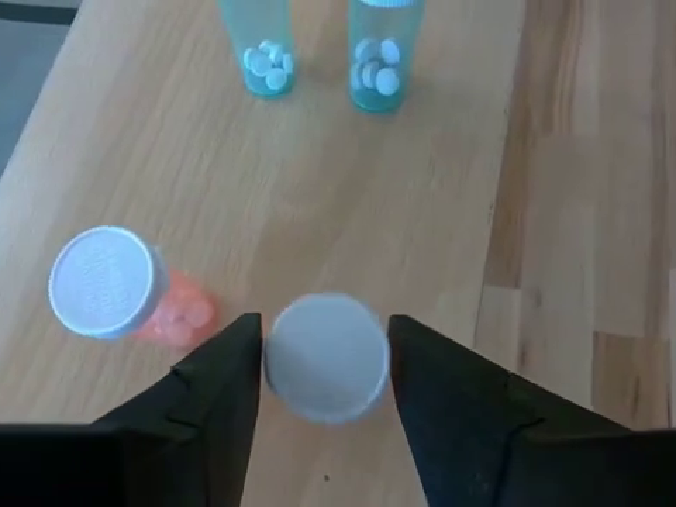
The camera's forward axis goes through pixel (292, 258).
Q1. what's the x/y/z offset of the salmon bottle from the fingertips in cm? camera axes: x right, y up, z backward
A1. -5.5, 1.3, 0.2

